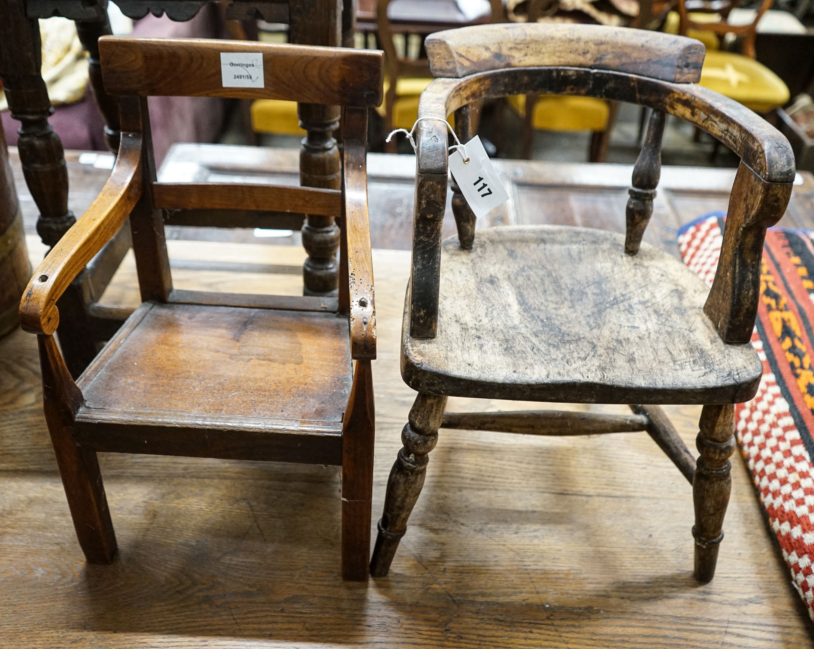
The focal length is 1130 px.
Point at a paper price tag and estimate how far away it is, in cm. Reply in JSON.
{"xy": [478, 178], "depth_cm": 98.3}
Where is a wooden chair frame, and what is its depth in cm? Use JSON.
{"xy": [725, 301], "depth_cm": 94.6}
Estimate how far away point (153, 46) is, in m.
0.993
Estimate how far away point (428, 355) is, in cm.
91.6
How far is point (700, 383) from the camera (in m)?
0.908
